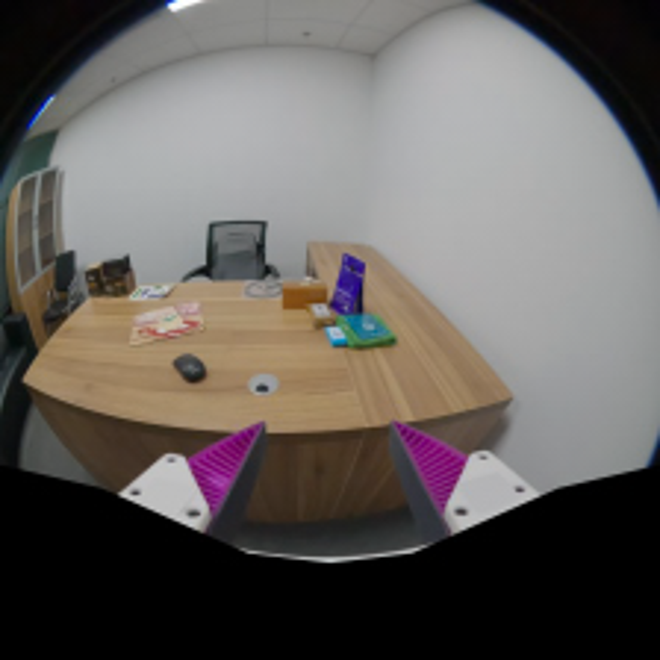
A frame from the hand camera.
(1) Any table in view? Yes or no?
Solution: yes
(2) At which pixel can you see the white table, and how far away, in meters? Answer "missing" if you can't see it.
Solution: missing
